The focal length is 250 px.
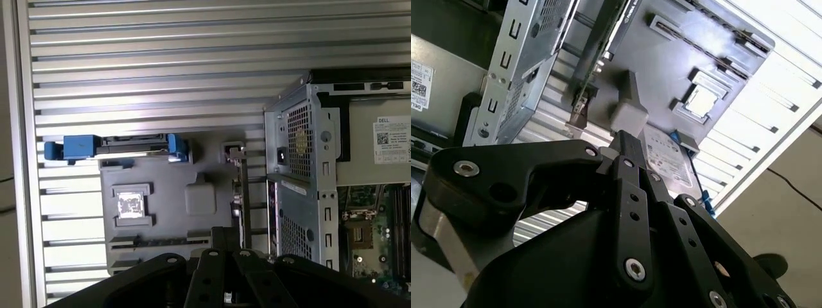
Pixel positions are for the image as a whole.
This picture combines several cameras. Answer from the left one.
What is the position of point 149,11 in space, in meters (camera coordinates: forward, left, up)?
(0.376, 0.083, 0.218)

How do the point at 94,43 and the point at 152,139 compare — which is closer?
the point at 152,139

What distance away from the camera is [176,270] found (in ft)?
0.334

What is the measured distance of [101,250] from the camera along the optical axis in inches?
14.92

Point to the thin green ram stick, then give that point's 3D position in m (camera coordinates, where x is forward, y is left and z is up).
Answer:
(160,242), at (0.367, 0.066, -0.124)

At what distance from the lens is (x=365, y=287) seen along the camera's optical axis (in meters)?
0.086

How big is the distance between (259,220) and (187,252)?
0.384ft

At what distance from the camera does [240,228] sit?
30.2cm

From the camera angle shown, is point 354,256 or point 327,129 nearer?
point 327,129

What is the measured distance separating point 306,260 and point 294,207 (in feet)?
0.528

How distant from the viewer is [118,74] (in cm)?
37.7

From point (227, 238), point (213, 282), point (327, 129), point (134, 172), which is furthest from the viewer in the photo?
point (134, 172)

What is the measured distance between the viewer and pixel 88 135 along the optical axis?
220 millimetres

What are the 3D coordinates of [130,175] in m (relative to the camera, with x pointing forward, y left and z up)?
(0.371, 0.110, -0.027)

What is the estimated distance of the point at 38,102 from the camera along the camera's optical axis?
1.235 ft

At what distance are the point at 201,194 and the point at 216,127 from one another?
0.165 m

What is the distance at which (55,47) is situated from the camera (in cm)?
37.6

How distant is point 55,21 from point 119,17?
9.6 cm
